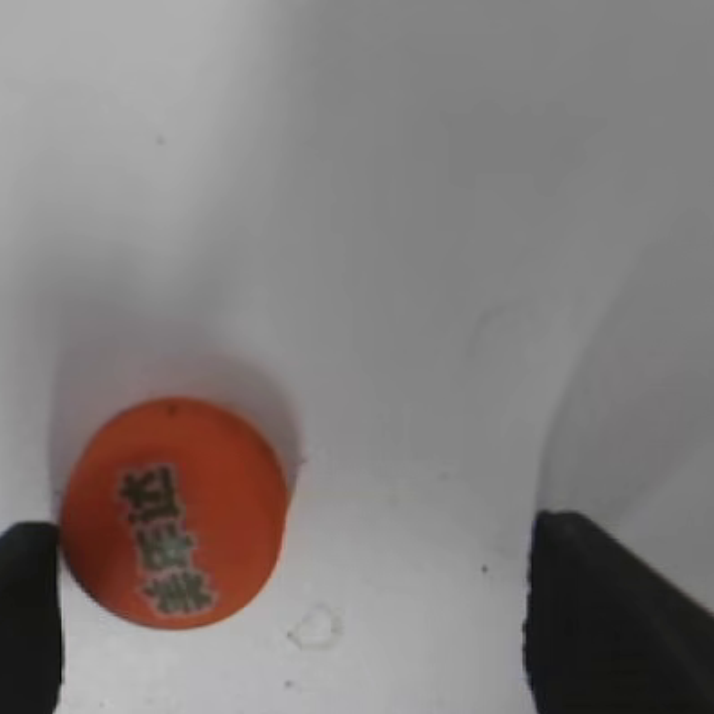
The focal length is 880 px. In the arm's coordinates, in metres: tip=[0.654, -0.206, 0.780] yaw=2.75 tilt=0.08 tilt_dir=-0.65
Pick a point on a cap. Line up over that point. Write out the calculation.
Cap: pixel (172, 512)
Where the gripper would land: (299, 567)
Error right in the image ≈ -0.015 m
Error up in the image ≈ 0.015 m
Image right, in the arm's axes = (cos(yaw), sin(yaw)) = (cos(2.75), sin(2.75)) = (-0.924, 0.382)
Image up, in the arm's axes = (-sin(yaw), cos(yaw)) = (-0.382, -0.924)
Move = error right × image right + error up × image up = -0.015 × (-0.924, 0.382) + 0.015 × (-0.382, -0.924) = (0.008, -0.020) m
Goal = tip + move = (0.654, -0.206) + (0.008, -0.020) = (0.662, -0.226) m
Length of the move = √(0.008² + (-0.020)²) = 0.022 m
Lined up before moving (within 0.02 m)? 0.022 ≥ 0.02, so no
